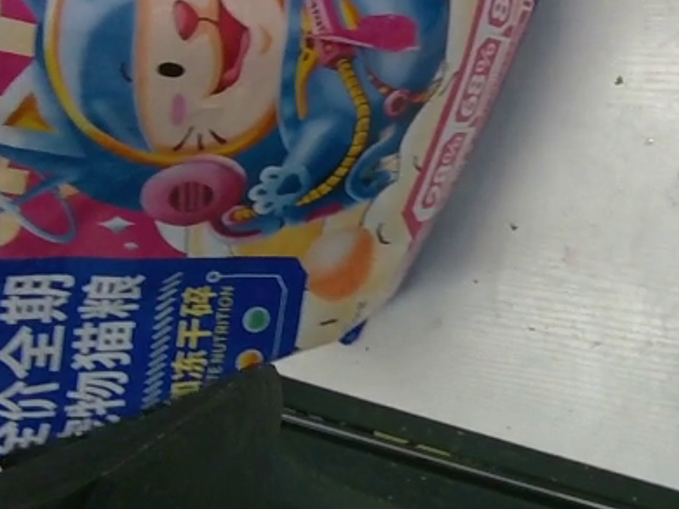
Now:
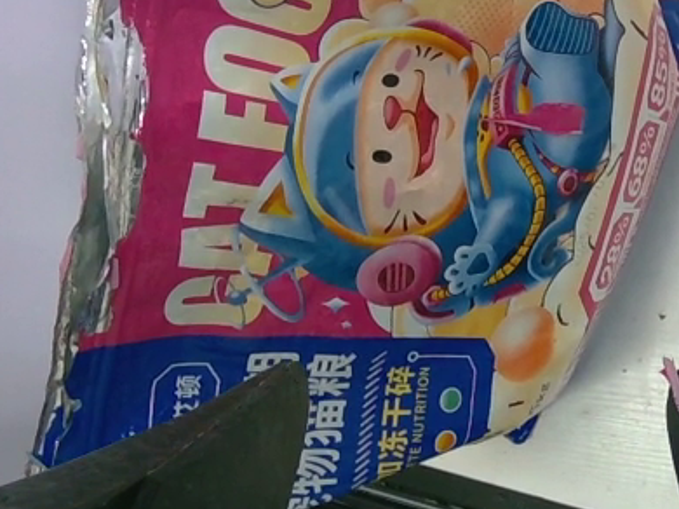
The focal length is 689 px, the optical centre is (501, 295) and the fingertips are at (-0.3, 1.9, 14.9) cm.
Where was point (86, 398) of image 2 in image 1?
out of view
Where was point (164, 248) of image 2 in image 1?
out of view
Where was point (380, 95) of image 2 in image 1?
out of view
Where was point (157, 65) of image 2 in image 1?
out of view
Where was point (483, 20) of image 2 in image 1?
out of view
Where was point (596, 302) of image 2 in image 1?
[420, 221]
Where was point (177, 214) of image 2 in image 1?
out of view
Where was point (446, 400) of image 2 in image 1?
[251, 319]
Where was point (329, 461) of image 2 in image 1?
[115, 383]
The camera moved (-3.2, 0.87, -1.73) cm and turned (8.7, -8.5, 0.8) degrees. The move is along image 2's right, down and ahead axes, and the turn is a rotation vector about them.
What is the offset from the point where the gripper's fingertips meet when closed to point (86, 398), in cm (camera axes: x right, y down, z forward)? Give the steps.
Same point in image 1: out of view, so can't triangulate
Estimated depth ≈ 21.4 cm
Right of the camera ≈ -13.1 cm
Down from the camera ≈ 3.2 cm
Offset = (right, down, depth) - fingertips = (-13.1, 3.2, 21.4) - (-0.3, 1.9, 14.9) = (-12.8, 1.3, 6.5) cm
Between the fingers? no
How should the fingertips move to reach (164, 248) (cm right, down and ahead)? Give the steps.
Same point in image 1: out of view, so can't triangulate
Estimated depth ≈ 21.1 cm
Right of the camera = (x - centre x) * depth / focal length = (164 - 501) * 21.1 / 689 = -10.3 cm
Down from the camera = (y - centre y) * depth / focal length = (248 - 295) * 21.1 / 689 = -1.4 cm
Offset = (right, down, depth) - fingertips = (-10.3, -1.4, 21.1) - (-0.3, 1.9, 14.9) = (-10.0, -3.3, 6.2) cm
Between the fingers? no
